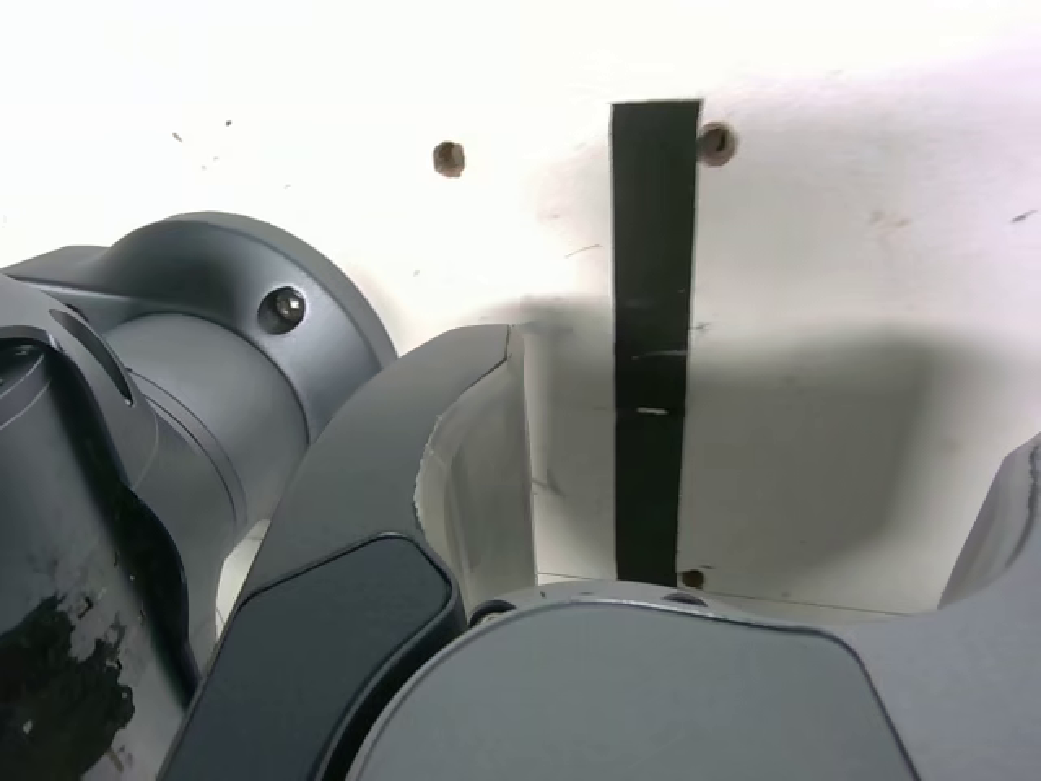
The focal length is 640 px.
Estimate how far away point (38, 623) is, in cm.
10.5
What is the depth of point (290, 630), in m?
0.067
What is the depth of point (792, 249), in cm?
15.1
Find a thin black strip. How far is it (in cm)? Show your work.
Position in the image: (657, 293)
Edges: (615, 340), (687, 342)
Span in the image = sqrt((687 - 615)^2 + (342 - 340)^2) = 72 px
Real span: about 1.9 cm
Distance from the camera = focal length * real span / span in the image = 640 * 1.9 / 72 = 16.9 cm
